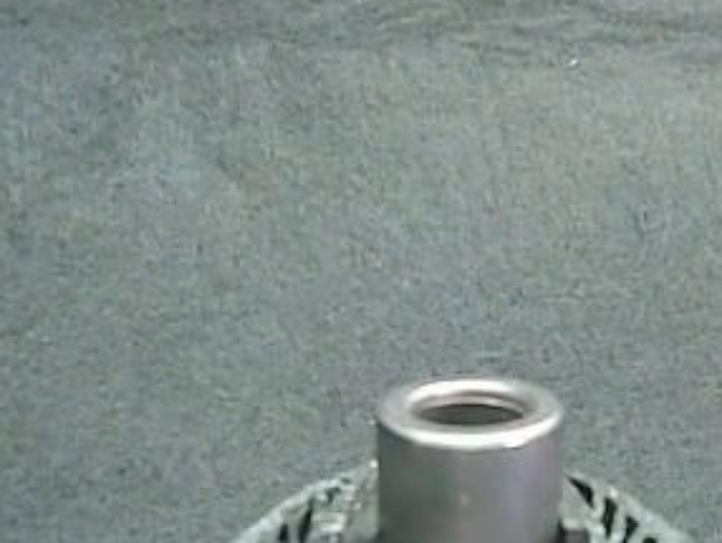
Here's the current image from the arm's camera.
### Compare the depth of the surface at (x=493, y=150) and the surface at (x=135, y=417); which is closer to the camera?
The surface at (x=135, y=417).

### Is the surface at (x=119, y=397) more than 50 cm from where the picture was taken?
No

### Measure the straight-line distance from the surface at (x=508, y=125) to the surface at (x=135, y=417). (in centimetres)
My estimate is 10.1 cm.

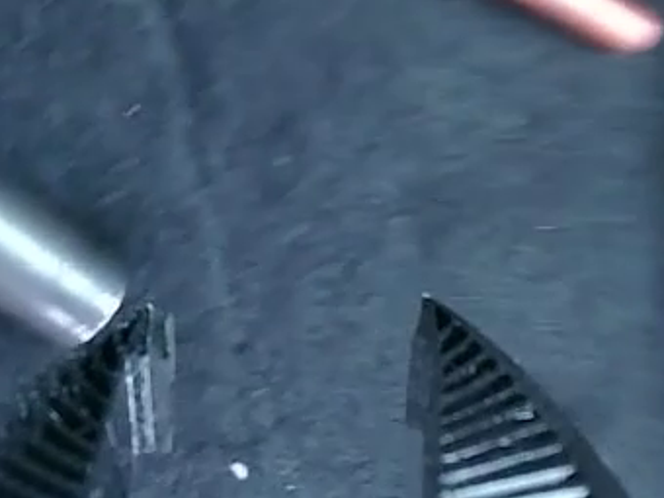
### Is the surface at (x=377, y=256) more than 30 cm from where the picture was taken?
No

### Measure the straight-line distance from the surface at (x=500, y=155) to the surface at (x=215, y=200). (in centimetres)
My estimate is 5.4 cm.

